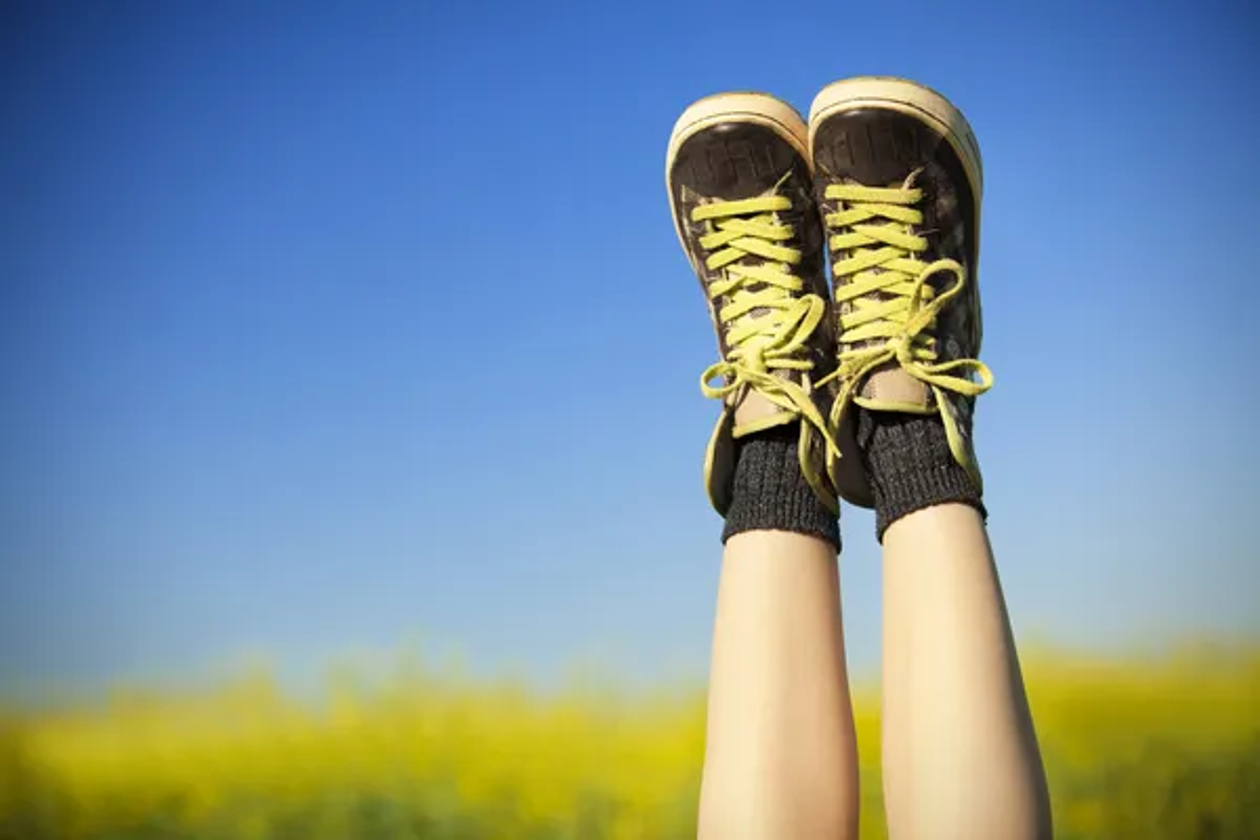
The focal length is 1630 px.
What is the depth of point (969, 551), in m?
0.84
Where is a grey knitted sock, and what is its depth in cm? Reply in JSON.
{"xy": [910, 465], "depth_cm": 88.6}
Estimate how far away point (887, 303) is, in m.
0.96
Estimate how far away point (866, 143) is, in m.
0.97
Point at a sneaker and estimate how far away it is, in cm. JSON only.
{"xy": [901, 259], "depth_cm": 97.3}
